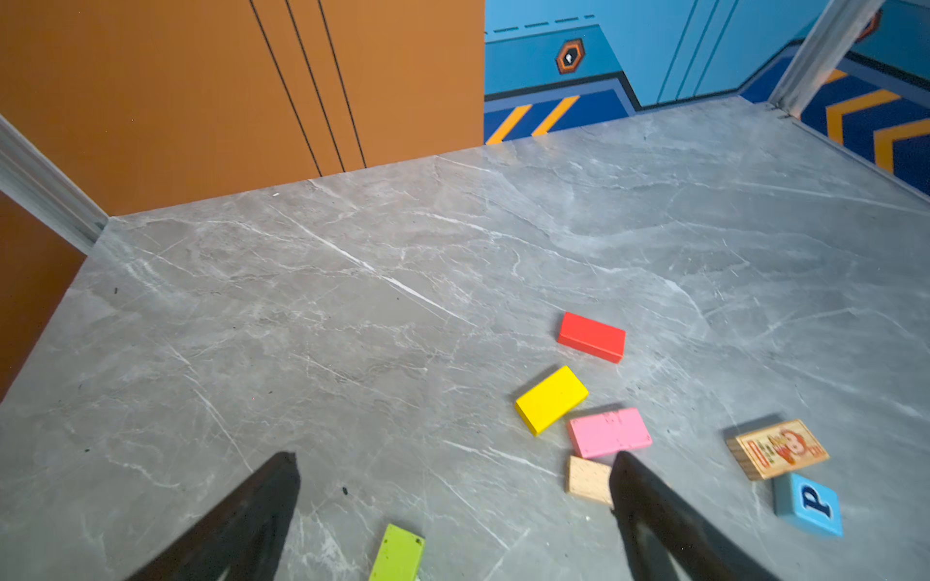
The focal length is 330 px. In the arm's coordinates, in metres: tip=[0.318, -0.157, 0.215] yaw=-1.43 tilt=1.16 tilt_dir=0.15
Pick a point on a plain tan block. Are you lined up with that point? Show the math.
Plain tan block: at (588, 478)
Going straight down, the gripper lands at: (461, 536)
Offset right in the picture: about 0.101 m
Offset up in the picture: about 0.031 m
Picture right, in the arm's axes = (cos(yaw), sin(yaw)) = (cos(-1.43), sin(-1.43)) = (0.140, -0.990)
Picture up, in the arm's axes = (-sin(yaw), cos(yaw)) = (0.990, 0.140)
Move = offset right * picture right + offset up * picture up = 0.101 * (0.140, -0.990) + 0.031 * (0.990, 0.140) = (0.045, -0.096) m
Goal = tip + move = (0.318, -0.157) + (0.045, -0.096) = (0.363, -0.253) m
Distance to move = sqrt(0.045^2 + (-0.096)^2) = 0.106 m
Lined up (within 0.02 m)? 0.106 >= 0.02, so no
